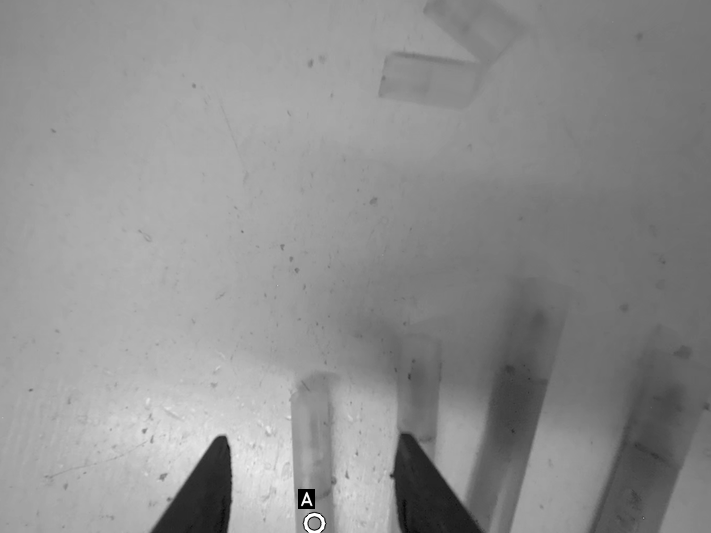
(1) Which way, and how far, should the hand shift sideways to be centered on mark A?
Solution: right 0.2 inches
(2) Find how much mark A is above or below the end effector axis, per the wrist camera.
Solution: down 2.5 inches
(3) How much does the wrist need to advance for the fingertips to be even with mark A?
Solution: 0.7 inches
